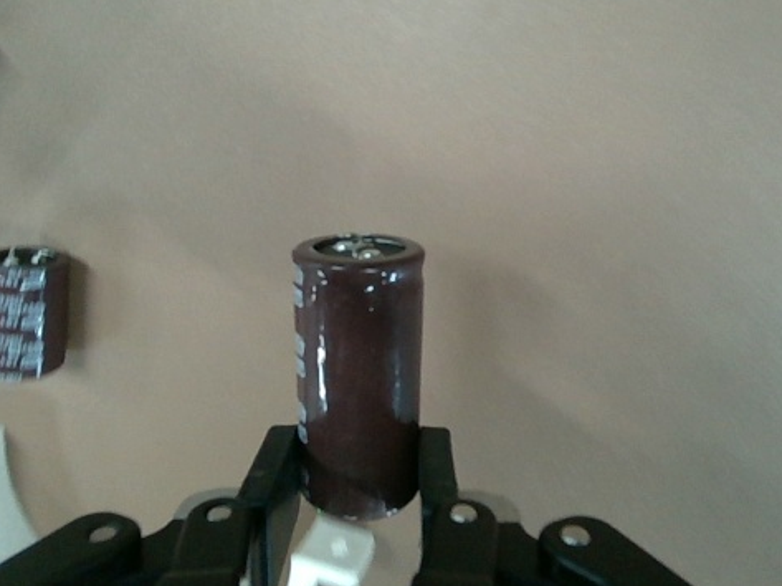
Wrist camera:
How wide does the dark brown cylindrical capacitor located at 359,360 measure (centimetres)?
2.9 cm
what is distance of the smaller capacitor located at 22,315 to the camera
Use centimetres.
24.3 cm
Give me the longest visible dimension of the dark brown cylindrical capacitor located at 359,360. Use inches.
2.7 in
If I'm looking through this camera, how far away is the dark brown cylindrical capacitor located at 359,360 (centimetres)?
14.3 cm
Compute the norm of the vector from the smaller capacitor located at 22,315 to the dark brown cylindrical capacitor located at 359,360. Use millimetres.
167 mm
